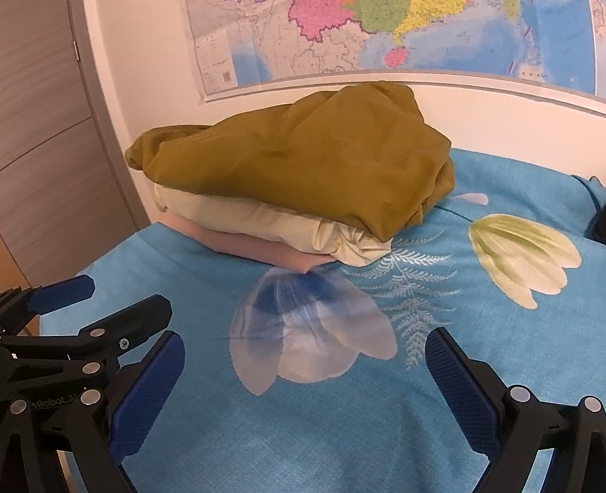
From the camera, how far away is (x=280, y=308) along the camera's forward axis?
0.240 m

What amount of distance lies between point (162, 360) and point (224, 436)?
0.316ft

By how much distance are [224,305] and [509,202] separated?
13.19 inches

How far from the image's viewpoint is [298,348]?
0.667 ft

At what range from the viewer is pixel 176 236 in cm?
36.4

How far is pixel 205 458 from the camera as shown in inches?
5.34

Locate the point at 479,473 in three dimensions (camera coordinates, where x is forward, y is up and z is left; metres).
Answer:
(0.103, -0.118, -0.093)

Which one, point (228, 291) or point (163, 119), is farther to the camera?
point (163, 119)

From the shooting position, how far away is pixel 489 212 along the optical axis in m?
0.292

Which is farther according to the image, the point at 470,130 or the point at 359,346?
the point at 470,130

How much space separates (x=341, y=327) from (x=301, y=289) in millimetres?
56

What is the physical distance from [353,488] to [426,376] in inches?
3.36

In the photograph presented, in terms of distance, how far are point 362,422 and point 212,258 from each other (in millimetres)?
227

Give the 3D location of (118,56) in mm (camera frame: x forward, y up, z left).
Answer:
(719, 642, 618)

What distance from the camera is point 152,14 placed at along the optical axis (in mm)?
542

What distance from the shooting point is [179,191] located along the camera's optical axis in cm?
33.1

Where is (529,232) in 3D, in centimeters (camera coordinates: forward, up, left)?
(24.5, 1.6, -23.3)

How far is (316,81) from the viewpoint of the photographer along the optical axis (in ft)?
1.412

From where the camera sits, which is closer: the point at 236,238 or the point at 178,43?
the point at 236,238

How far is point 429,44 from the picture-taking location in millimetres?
290

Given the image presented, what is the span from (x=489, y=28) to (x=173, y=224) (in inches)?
18.60

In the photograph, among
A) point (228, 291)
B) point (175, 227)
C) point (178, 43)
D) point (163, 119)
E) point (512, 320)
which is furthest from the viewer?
point (163, 119)

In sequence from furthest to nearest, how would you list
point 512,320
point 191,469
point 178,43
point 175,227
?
point 178,43 > point 175,227 > point 512,320 > point 191,469
